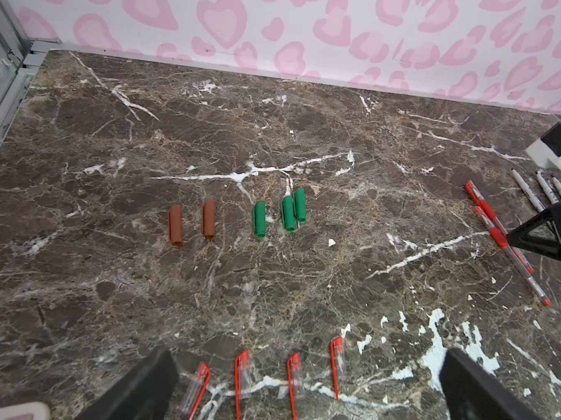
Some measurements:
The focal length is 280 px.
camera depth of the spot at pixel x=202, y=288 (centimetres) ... 29.5
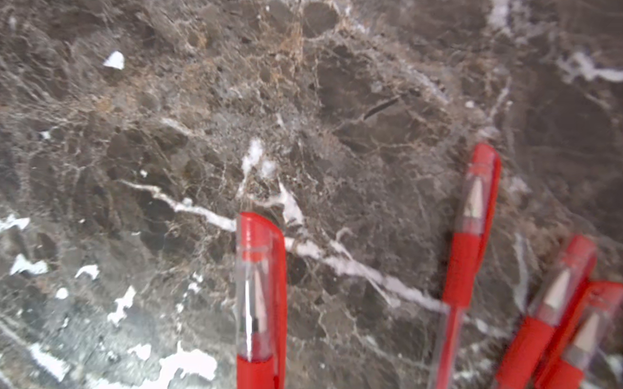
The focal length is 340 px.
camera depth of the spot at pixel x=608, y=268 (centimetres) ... 16.8
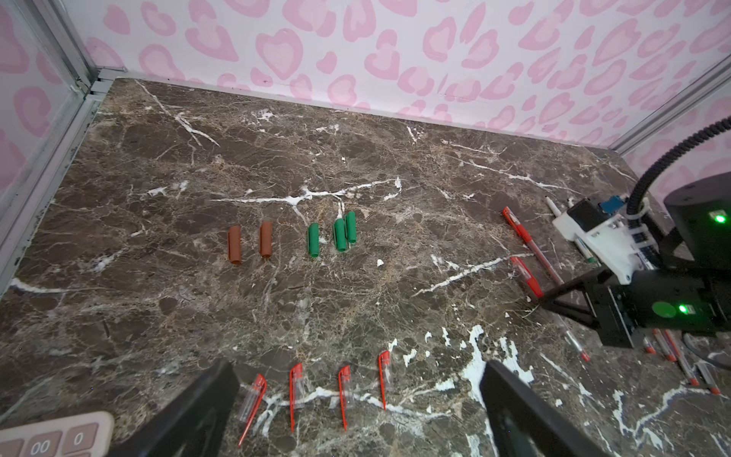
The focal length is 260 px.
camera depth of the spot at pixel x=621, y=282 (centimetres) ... 28.8
